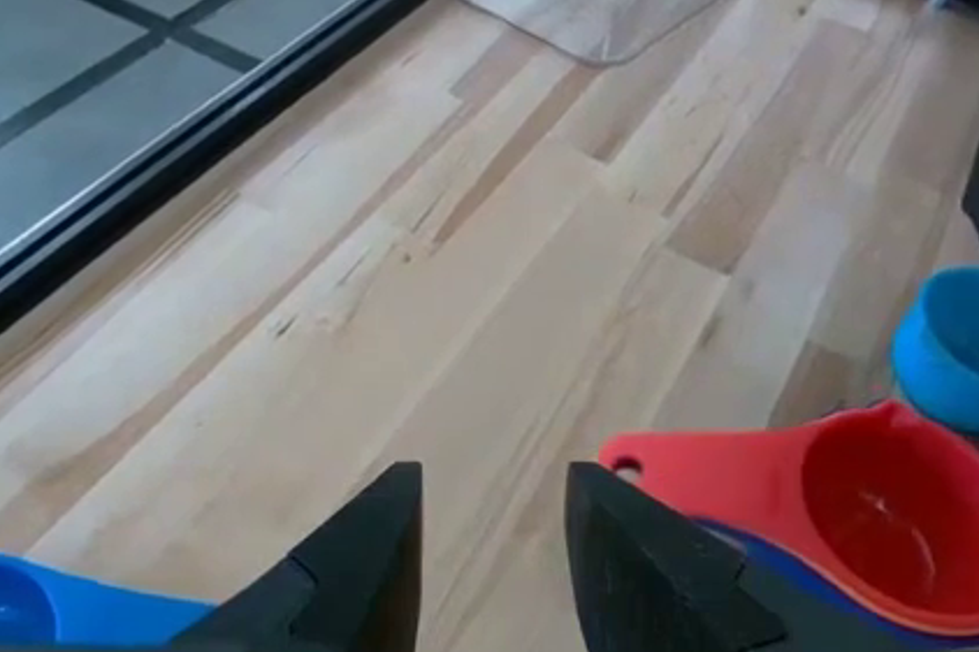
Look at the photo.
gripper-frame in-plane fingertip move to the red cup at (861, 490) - 149 millimeters right, 83 millimeters down
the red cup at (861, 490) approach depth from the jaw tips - 151 millimeters
